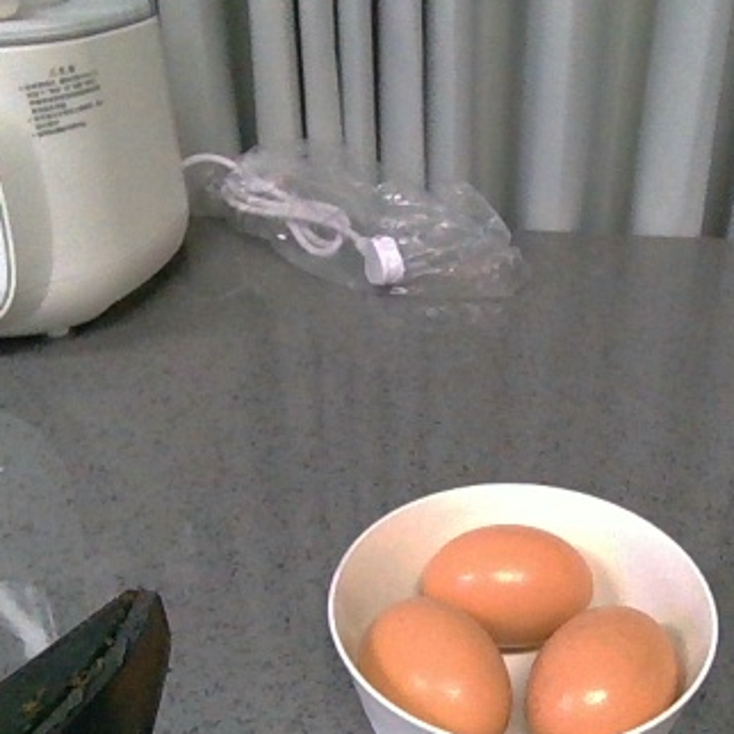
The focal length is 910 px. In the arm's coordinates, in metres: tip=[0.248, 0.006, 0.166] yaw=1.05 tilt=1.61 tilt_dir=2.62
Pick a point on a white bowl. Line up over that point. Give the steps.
White bowl: at (643, 571)
Spot straight below the gripper: below the picture
Offset right in the picture ≈ 0.057 m
Offset up in the picture ≈ 0.171 m
Picture right, in the arm's axes = (cos(yaw), sin(yaw)) = (cos(1.05), sin(1.05)) = (0.498, 0.867)
Picture up, in the arm's axes = (-sin(yaw), cos(yaw)) = (-0.867, 0.498)
Move = offset right × picture right + offset up × picture up = 0.057 × (0.498, 0.867) + 0.171 × (-0.867, 0.498) = (-0.120, 0.135) m
Goal = tip + move = (0.248, 0.006) + (-0.120, 0.135) = (0.128, 0.141) m
Distance to move = √((-0.120)² + 0.135²) = 0.181 m
Already lined up (within 0.02 m)? 0.181 ≥ 0.02, so no
